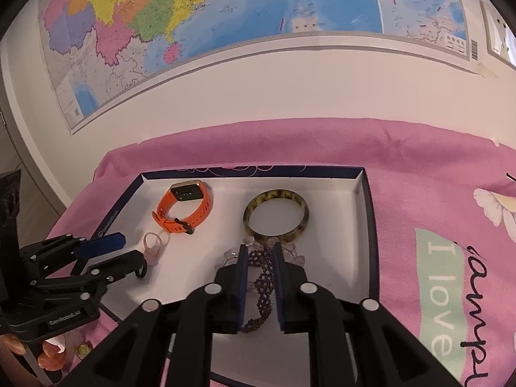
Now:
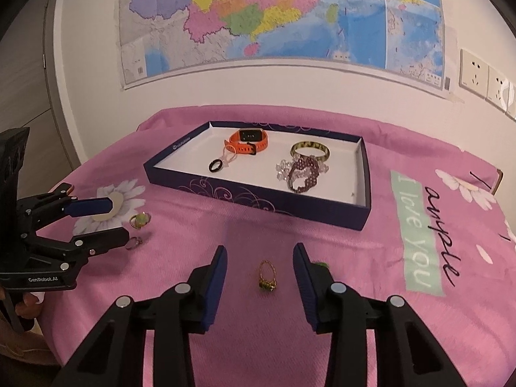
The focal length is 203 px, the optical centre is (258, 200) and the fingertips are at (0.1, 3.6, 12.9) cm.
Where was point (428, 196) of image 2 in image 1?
[471, 276]
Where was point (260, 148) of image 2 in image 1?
[200, 219]
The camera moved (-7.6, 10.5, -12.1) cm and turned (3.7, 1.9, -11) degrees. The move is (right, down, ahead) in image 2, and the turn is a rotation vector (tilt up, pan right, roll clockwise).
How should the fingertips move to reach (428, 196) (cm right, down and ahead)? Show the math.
Match in image 1: (471, 276)
Lens distortion: too large to triangulate
Depth ≈ 20.8 cm
Right of the camera ≈ 23.4 cm
Down from the camera ≈ -0.5 cm
Offset = (right, down, depth) - fingertips = (23.4, -0.5, 20.8) - (0.1, 3.6, 12.9) = (23.3, -4.1, 7.9) cm
Is that point where the fingertips would close? no
